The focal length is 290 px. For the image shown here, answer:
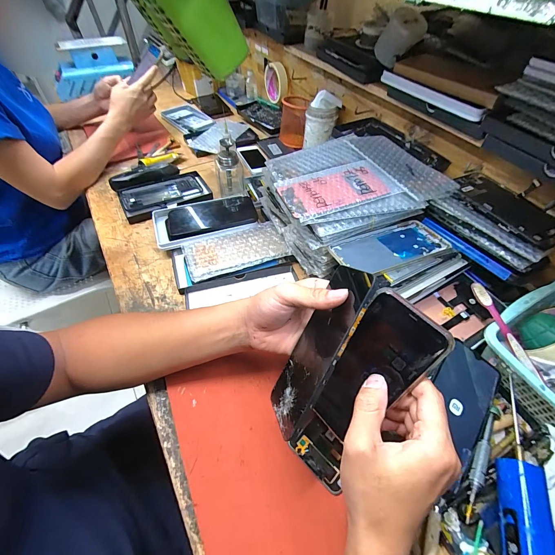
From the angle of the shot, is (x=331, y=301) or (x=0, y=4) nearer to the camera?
(x=331, y=301)

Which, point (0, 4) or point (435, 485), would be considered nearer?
point (435, 485)

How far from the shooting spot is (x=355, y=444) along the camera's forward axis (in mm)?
216

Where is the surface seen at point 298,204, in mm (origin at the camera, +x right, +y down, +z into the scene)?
(29, -99, 389)

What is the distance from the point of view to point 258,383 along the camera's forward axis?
14.64 inches

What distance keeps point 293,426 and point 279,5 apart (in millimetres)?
795

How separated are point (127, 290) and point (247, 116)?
63.1 cm

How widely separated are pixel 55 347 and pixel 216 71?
38.2cm

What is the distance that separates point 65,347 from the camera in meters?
0.32

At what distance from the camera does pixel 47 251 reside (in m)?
0.70

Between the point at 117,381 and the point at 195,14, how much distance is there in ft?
1.40

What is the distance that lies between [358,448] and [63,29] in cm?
180.4

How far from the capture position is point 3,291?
84.8 centimetres

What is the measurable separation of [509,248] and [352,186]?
0.724 feet

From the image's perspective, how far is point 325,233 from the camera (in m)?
0.39

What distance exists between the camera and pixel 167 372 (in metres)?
0.35

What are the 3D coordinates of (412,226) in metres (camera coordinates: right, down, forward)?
(0.213, -0.081, 0.452)

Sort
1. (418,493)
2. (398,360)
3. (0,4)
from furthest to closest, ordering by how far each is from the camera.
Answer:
(0,4), (398,360), (418,493)

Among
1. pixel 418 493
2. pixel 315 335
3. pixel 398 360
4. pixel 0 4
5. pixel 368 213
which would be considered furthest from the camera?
pixel 0 4

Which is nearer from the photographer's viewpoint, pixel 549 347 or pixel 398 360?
pixel 398 360

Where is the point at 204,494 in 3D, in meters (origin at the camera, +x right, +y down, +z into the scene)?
(-0.076, 0.226, 0.298)

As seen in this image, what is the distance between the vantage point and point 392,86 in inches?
17.46

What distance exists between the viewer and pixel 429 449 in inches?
8.28
